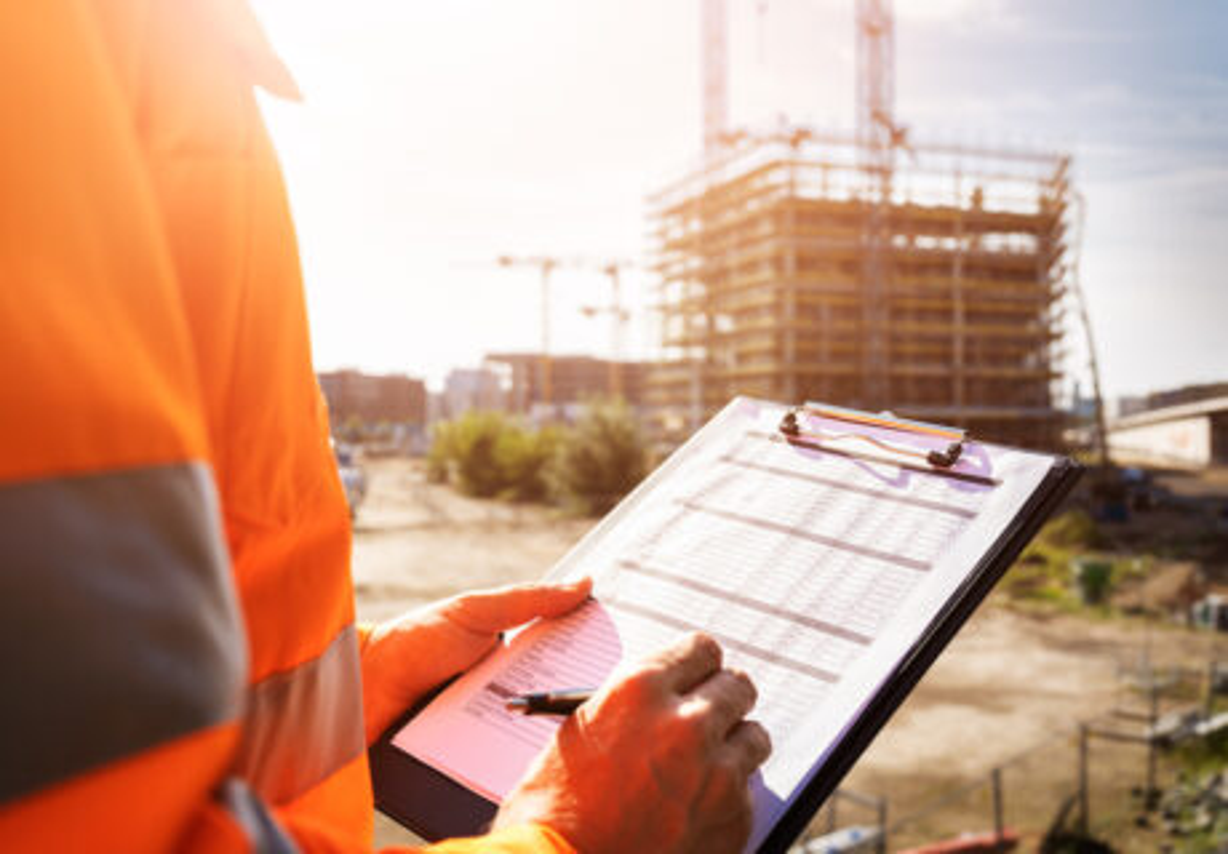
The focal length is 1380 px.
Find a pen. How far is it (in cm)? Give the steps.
Position in the image: (548, 703)
Endpoints: (508, 705), (591, 695)
Apparent span = √((591 - 508)² + (705 - 695)²) = 84 px
Physical span ≈ 4.5 cm
Distance from the camera = focal length · physical span / apparent span = 1380 · 4.5 / 84 = 73.9 cm
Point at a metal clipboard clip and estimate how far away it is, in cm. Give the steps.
Position in the image: (874, 420)
Endpoints: (783, 417), (962, 447)
Apparent span = √((962 - 783)² + (447 - 417)²) = 181 px
Physical span ≈ 12.8 cm
Distance from the camera = focal length · physical span / apparent span = 1380 · 12.8 / 181 = 97.6 cm
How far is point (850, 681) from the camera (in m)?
0.791
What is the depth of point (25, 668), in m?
0.479
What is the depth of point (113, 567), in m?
0.492
